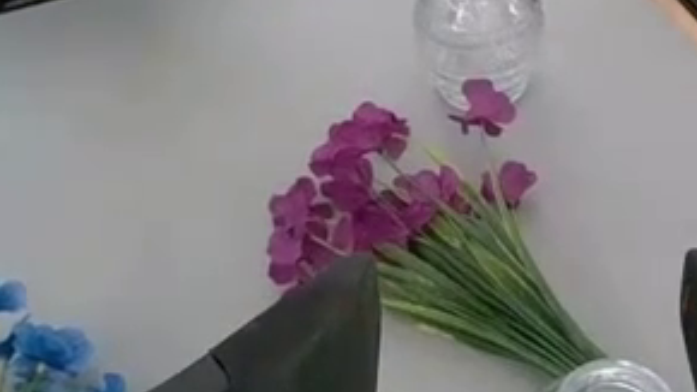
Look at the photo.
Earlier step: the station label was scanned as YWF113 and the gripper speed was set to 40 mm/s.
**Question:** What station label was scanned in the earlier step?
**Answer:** YWF113

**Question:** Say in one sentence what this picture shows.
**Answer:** The picture shows a bunch of purple flowers lying on a grey surface near clear glass containers, with some blue flowers and parts of a dark gripper also in view.

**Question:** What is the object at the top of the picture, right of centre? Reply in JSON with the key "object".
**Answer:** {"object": "clear glass container"}

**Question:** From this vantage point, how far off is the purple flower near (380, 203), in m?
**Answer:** 0.40 m

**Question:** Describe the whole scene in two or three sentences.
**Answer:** A bunch of purple flowers with long green stems and leaves lies on a plain grey surface. Clear glass containers stand near the top and bottom of the view, and some blue flowers show at the lower left. Dark gripper fingers reach in from the bottom and the right edge.

